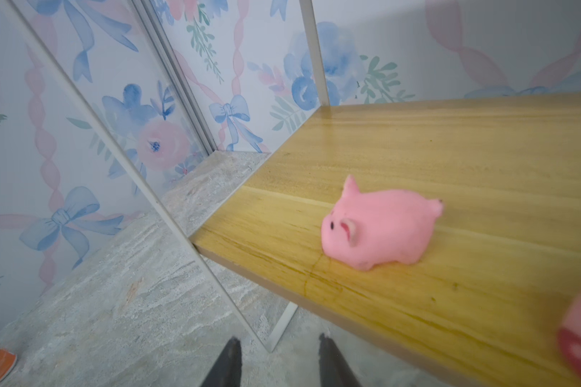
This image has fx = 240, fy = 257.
How far away does the small pink plastic pig seen at (378, 227) sit from the point where this was shot (mm)? Just the number.
=> 95
Not the length, the width: how wide is the small pink plastic pig seen at (378, 227) (mm)? Just the number.
=> 40
